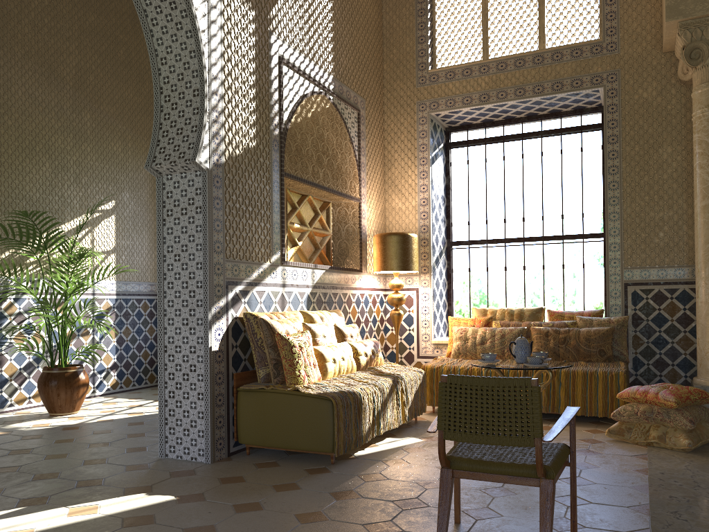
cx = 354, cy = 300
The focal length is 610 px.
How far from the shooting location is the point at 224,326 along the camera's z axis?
22.1ft

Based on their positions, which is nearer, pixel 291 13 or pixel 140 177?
pixel 291 13

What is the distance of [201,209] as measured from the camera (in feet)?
21.2

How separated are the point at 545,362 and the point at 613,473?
56.7 inches

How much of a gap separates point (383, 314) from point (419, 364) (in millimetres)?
1076

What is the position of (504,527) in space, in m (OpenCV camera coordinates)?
(1.11, 1.68, 4.52)

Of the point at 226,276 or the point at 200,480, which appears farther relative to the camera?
the point at 226,276

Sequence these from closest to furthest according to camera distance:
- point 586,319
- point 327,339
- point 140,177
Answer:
1. point 327,339
2. point 586,319
3. point 140,177

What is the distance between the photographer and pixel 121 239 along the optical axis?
39.5ft

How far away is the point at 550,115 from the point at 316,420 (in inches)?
289

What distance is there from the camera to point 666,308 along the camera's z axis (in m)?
9.10

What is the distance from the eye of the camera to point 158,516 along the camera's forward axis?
486 centimetres

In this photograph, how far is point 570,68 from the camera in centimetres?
968

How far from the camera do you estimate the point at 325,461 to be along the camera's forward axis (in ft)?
21.3

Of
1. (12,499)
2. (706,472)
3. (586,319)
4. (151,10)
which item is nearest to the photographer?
(12,499)

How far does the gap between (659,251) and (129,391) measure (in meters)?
9.83

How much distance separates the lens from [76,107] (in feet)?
36.5

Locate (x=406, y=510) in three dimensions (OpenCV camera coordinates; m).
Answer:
(0.42, 1.69, 4.95)

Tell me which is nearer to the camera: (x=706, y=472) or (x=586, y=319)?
(x=706, y=472)

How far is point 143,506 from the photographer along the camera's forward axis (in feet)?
16.8

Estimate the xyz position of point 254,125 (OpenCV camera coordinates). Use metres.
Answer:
(-1.19, -2.09, 7.32)

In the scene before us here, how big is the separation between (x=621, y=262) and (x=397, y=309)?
3510mm

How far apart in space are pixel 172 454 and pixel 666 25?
8.31 m
